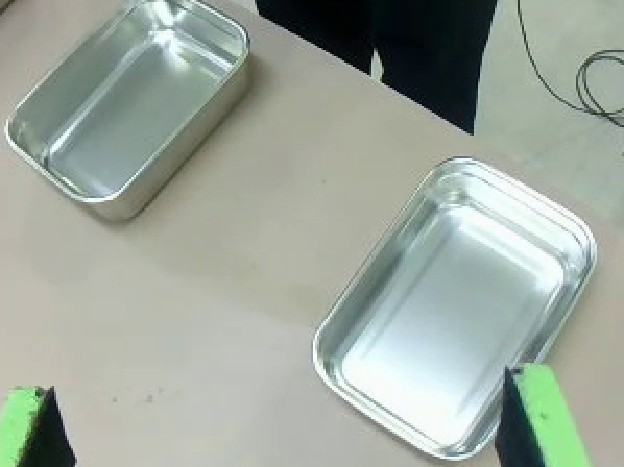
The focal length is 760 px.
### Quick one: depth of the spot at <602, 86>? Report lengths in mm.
1612

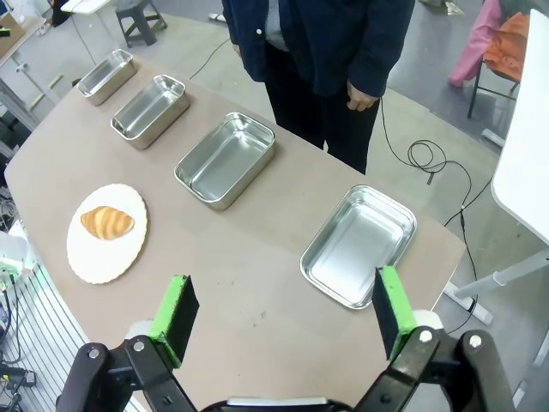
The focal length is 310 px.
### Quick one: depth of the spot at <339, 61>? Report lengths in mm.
617

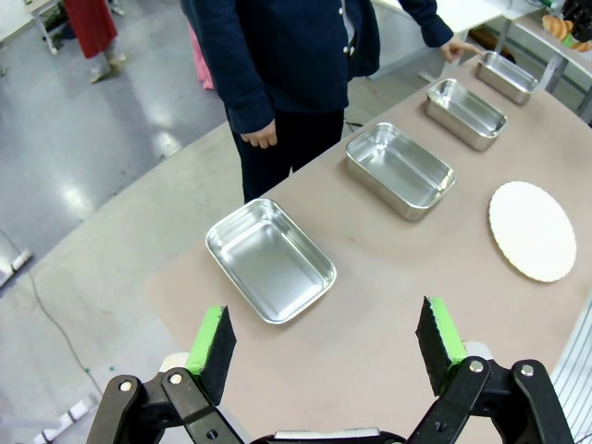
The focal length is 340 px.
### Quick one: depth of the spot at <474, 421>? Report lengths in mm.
392

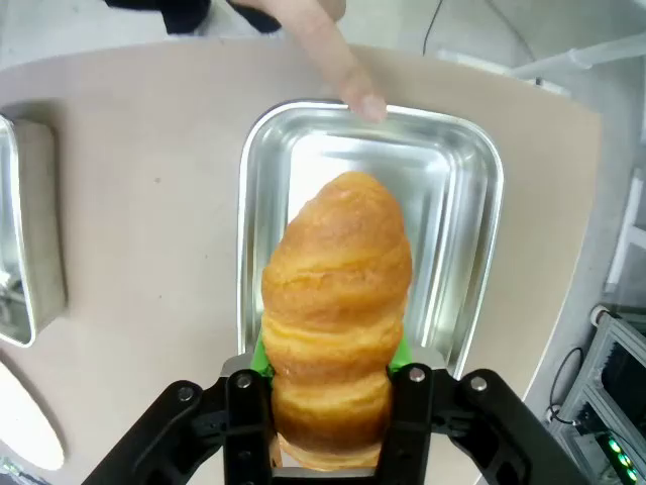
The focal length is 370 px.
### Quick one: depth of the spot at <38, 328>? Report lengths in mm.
222

